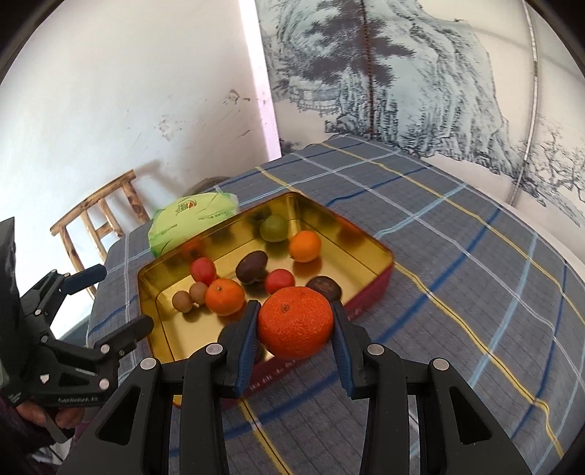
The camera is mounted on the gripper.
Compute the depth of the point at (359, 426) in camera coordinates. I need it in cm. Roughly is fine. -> 13 cm
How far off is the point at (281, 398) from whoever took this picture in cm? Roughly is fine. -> 16 cm
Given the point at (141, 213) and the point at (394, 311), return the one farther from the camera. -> The point at (141, 213)
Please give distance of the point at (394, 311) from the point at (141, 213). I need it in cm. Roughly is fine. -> 78 cm
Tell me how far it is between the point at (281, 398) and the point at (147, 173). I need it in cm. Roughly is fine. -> 95 cm
